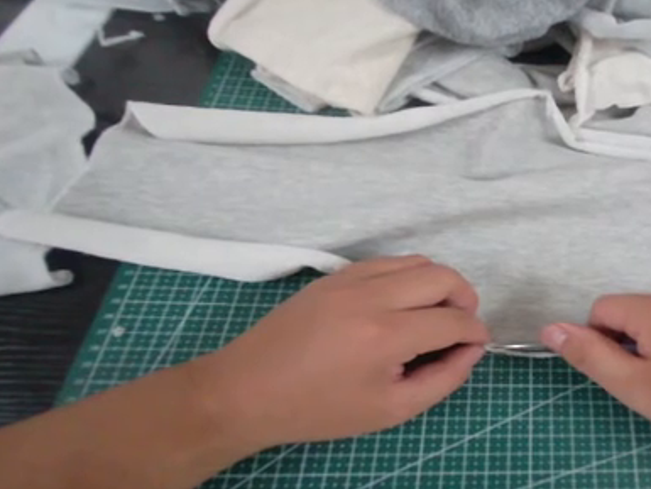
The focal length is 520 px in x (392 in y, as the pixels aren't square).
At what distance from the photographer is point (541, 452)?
0.226 metres

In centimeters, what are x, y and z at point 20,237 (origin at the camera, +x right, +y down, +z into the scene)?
(-13.9, -0.4, 33.9)

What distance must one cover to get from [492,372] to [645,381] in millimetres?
89

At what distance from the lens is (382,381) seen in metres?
0.213

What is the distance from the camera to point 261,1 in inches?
14.45

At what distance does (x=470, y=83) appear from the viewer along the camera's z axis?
0.326m

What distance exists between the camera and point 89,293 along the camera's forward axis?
0.328 meters

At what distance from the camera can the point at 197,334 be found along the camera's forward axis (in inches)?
11.88

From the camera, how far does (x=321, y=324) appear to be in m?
0.220

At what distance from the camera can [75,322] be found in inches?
12.65

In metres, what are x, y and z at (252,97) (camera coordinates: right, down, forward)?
(-0.041, -0.126, 0.384)

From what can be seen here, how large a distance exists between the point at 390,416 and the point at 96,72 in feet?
1.140

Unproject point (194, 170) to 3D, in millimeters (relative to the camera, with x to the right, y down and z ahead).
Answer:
(-66, -55, 345)

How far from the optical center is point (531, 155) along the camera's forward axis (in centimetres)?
30.5

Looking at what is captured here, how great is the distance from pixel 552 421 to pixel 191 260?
8.11 inches
